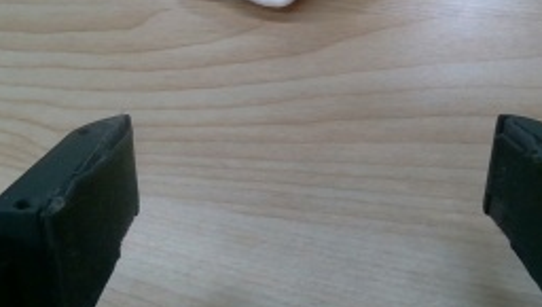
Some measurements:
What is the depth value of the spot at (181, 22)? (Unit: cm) 18.6 cm
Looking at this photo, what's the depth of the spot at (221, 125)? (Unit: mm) 151 mm
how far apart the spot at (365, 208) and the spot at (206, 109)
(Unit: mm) 64 mm
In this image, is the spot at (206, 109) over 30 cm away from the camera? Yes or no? no
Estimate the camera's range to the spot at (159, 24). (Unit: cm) 18.7 cm
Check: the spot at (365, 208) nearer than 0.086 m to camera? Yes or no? no
